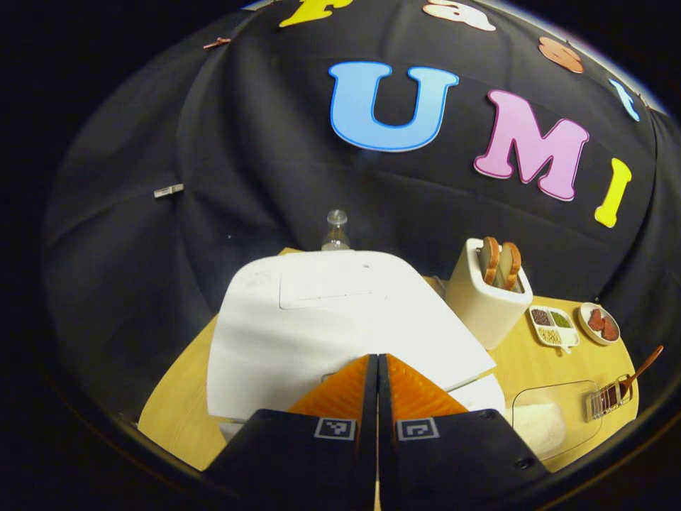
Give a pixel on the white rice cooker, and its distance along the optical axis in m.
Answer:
(316,319), 0.197 m

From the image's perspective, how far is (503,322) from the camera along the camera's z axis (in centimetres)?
29.1

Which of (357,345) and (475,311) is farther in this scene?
(475,311)

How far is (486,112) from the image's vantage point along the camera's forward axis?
1.199ft

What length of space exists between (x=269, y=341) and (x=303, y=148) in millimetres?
527

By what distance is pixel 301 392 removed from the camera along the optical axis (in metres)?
0.13

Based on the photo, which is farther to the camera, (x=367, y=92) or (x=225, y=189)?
(x=225, y=189)

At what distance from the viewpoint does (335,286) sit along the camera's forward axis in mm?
239

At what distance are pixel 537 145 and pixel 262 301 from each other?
2.332ft

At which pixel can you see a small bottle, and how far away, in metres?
[335,231], 0.435 metres

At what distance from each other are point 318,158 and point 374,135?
0.508 feet

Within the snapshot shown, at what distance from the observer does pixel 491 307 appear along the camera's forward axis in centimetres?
28.6

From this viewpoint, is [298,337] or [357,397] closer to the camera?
[357,397]

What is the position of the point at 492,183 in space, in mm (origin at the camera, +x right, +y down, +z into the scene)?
(379, -215, 455)

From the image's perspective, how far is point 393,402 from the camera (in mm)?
86

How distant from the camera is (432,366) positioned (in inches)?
5.75

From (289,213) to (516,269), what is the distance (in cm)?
55.8

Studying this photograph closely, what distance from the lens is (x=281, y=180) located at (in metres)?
0.57

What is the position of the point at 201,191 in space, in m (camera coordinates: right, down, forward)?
(-0.455, -0.229, 0.600)
